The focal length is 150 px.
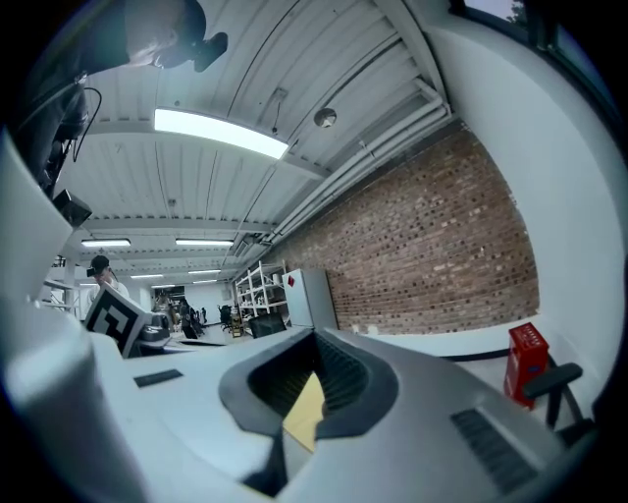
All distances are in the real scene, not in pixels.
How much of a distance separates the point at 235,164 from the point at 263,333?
2.18 metres

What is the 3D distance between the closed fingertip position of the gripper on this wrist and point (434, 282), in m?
1.77

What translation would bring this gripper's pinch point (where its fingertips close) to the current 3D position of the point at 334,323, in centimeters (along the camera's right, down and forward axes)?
(29.4, 104.6, 210.8)

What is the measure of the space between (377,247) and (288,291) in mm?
1447

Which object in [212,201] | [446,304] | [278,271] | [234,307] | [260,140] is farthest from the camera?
[234,307]

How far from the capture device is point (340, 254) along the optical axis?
226.0cm

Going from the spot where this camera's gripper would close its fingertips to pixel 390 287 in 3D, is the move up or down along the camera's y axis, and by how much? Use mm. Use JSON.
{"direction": "down", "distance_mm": 356}

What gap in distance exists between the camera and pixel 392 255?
5.492ft

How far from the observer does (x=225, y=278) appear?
15.647 ft

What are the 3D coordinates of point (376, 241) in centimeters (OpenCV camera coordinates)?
(77.9, -16.8, 183.4)

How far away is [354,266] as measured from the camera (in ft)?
6.84

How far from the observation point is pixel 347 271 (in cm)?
217.4

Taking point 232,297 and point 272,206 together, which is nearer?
point 272,206

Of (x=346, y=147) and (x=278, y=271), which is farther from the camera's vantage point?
(x=278, y=271)

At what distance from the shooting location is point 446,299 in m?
1.21

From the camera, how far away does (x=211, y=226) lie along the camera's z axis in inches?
98.09

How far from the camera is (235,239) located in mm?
3642

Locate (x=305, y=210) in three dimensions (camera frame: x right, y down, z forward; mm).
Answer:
(-172, -728, 2421)

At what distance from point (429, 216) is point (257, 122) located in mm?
2036

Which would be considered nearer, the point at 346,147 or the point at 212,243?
the point at 346,147

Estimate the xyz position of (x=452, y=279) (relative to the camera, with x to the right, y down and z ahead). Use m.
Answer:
(1.388, 0.256, 1.180)

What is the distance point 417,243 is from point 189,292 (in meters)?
6.44

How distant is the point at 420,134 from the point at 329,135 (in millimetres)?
1050

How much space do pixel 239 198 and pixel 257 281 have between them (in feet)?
8.67

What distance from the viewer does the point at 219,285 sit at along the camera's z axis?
16.156ft

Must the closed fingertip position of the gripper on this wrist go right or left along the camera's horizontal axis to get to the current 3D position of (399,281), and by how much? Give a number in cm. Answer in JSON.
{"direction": "right", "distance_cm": 100.1}

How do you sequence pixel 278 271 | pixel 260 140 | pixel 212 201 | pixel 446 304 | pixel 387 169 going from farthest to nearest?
pixel 278 271
pixel 212 201
pixel 387 169
pixel 446 304
pixel 260 140
